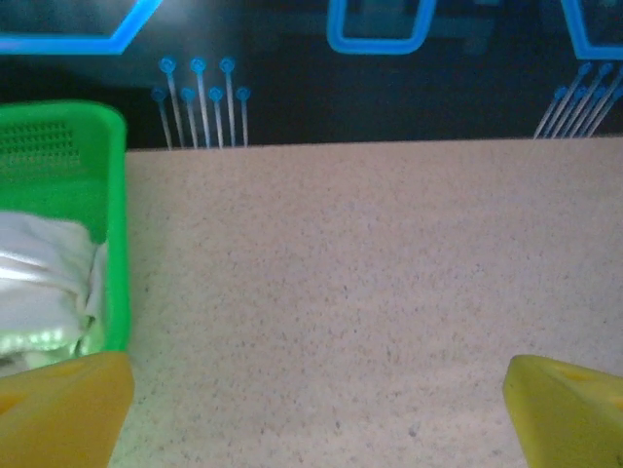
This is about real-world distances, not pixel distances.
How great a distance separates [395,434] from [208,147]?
1.462 feet

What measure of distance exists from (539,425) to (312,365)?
0.290 metres

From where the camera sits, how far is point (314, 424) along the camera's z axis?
0.320 meters

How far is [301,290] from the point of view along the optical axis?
409 mm

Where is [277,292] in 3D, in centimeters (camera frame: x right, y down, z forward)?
(-3.6, 6.3, 40.5)

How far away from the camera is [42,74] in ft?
1.484

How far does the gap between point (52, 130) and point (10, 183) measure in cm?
9.1

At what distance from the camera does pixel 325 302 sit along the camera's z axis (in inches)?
15.78

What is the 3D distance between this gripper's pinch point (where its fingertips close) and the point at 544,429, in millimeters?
50

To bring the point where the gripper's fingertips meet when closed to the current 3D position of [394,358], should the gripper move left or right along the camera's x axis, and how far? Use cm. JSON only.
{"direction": "right", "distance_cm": 7.9}

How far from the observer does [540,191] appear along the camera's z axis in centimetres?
55.7

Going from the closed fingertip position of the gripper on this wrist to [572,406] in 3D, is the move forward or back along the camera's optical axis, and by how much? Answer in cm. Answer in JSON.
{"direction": "back", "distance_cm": 2.3}

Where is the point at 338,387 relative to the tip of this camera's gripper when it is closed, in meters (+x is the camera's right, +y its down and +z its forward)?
(0.023, 0.105, 0.249)

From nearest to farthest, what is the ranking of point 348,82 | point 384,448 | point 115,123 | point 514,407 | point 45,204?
point 514,407 < point 384,448 < point 115,123 < point 45,204 < point 348,82

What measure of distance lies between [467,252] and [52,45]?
0.547m

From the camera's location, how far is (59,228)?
34.0 centimetres

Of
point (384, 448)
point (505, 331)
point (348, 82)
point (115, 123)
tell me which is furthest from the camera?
point (348, 82)

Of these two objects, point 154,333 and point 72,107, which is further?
point 72,107

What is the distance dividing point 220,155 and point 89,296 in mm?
294

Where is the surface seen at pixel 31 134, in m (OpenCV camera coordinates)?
(-0.324, -0.115, 0.434)

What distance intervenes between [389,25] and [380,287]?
1.086 feet

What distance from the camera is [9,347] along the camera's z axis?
0.899ft

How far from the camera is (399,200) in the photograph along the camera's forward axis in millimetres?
519

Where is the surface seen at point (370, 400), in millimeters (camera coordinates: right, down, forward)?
(53, 149, 337)

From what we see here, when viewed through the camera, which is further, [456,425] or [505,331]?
[505,331]

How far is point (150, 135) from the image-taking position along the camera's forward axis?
21.00 inches

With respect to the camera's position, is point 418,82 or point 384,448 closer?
point 384,448
